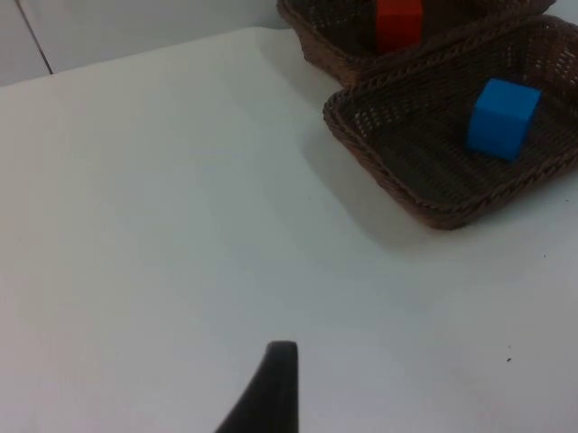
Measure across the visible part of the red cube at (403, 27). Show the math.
Real size ≈ 5.0 cm
Edge pixels: (376, 27), (421, 27)
Apparent size = 421 - 376 = 45 px
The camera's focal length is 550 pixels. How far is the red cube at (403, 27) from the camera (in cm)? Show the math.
Distance = focal length * real size / apparent size = 550 * 5.0 / 45 = 61.1 cm
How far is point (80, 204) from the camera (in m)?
0.564
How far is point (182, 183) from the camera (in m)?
0.572
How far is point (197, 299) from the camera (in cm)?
48.0
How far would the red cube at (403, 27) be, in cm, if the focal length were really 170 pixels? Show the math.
Distance = focal length * real size / apparent size = 170 * 5.0 / 45 = 18.9 cm
